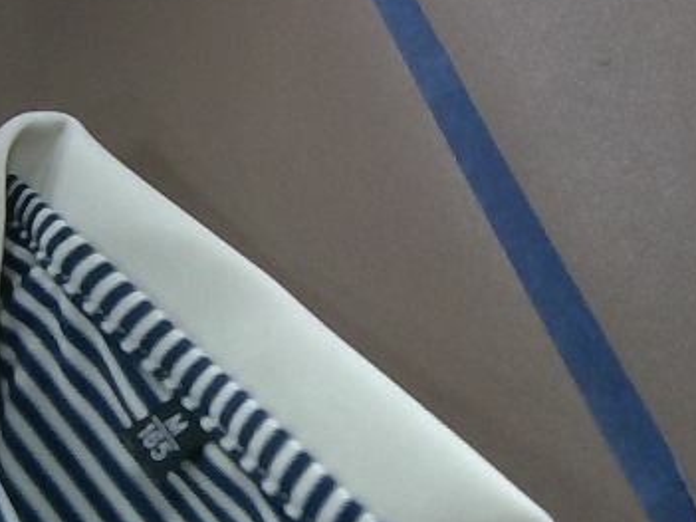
| point-to-point distance the surface at 587,435–the surface at 407,467 (mm) | 36 |
| Euclidean distance the surface at 68,302 to the surface at 403,199 (mm) | 79 |
| depth of the surface at 68,302 (mm) | 208 |
